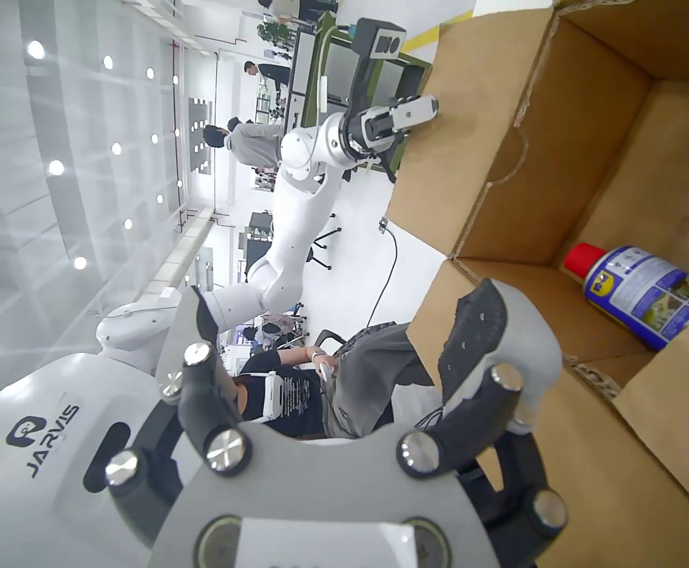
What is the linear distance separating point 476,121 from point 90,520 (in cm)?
53.0

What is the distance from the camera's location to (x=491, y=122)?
237mm

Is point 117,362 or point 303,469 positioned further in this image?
point 117,362

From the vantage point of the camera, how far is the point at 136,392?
30.6cm

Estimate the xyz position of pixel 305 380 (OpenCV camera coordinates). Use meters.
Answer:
(-0.132, 0.460, 1.128)

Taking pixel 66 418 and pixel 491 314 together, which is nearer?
pixel 491 314

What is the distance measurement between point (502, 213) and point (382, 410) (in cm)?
80.4

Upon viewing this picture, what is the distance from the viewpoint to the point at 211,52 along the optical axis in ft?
16.643

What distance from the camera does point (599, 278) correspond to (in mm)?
215

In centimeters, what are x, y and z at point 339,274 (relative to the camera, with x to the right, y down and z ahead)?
(4.1, -1.9, 296.5)

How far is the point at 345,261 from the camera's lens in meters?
2.809

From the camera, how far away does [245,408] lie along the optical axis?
1005 mm

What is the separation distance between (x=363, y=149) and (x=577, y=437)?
35.3cm

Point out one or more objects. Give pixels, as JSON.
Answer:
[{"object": "spray can", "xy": [635, 296]}]

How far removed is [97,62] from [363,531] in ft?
19.762

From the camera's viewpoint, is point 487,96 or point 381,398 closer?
point 487,96

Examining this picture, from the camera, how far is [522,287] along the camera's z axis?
0.244 metres

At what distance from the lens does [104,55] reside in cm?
359.5
